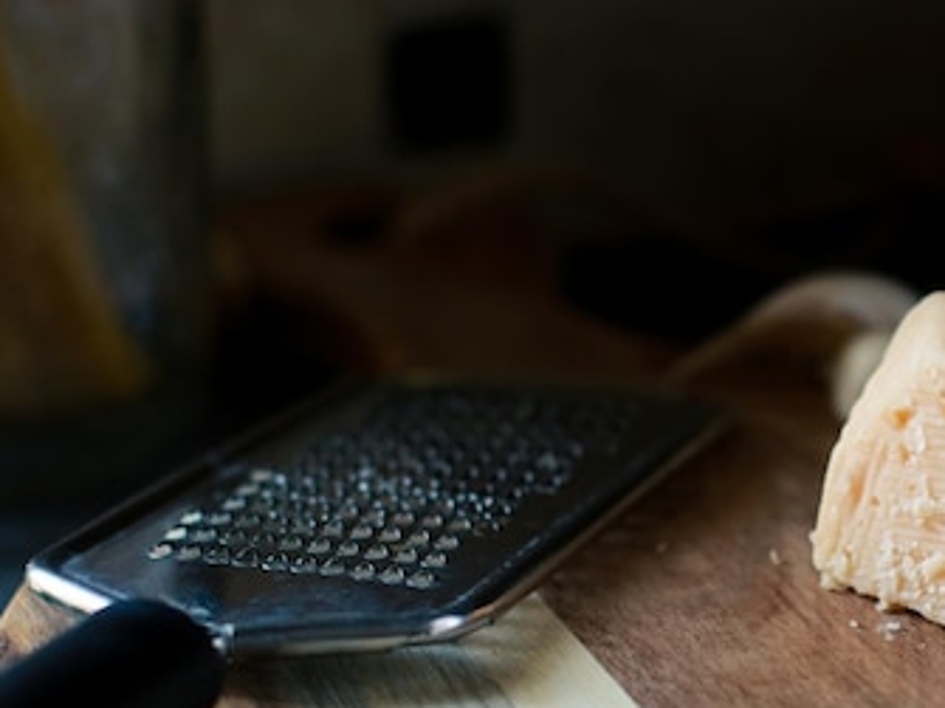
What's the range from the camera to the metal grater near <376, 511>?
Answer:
542 mm
